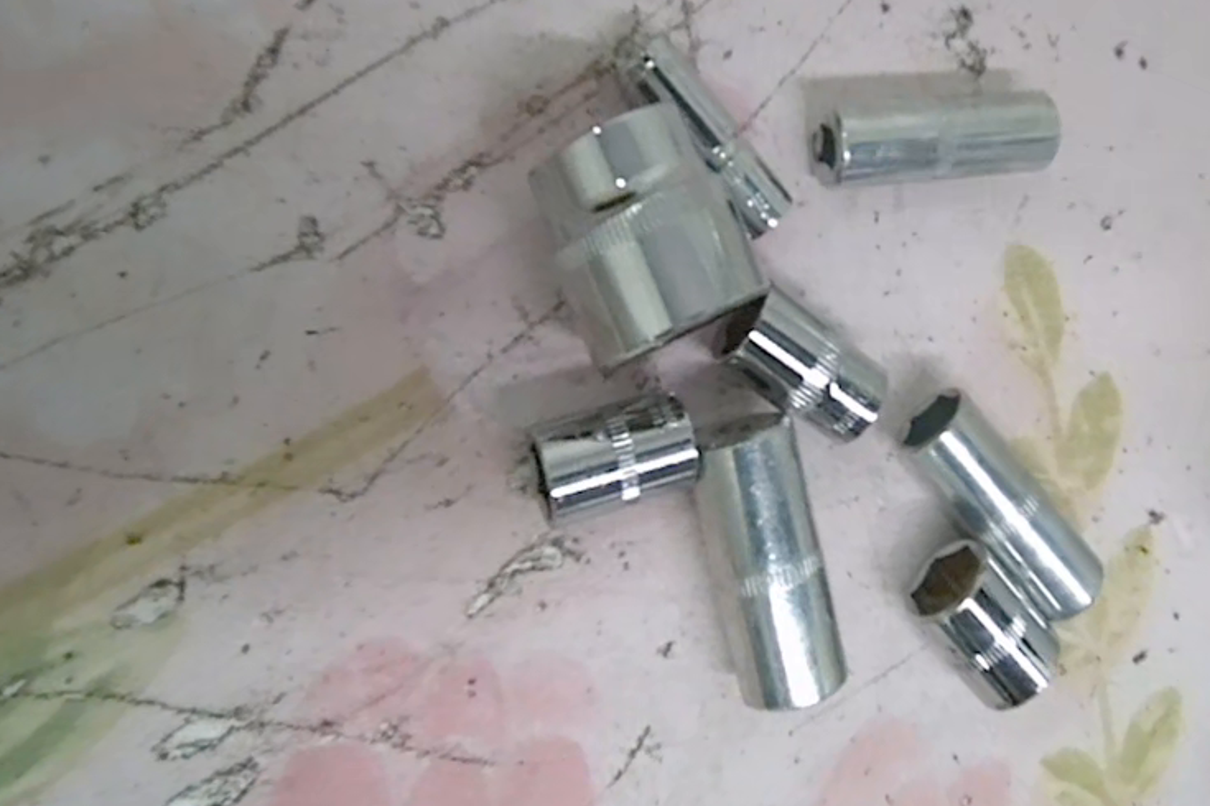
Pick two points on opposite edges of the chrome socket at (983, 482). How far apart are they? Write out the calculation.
True size: about 5.0 cm
Edges: (922, 409), (1088, 607)
Size in pixels = sqrt((1088 - 922)^2 + (607 - 409)^2) = 258 px
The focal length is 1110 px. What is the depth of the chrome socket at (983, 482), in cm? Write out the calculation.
Depth = focal length * true size / size in pixels = 1110 * 5.0 / 258 = 21.5 cm
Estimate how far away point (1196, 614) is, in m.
0.249
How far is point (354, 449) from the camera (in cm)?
18.0
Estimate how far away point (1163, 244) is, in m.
0.243
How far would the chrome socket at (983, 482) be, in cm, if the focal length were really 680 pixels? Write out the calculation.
Depth = focal length * true size / size in pixels = 680 * 5.0 / 258 = 13.2 cm
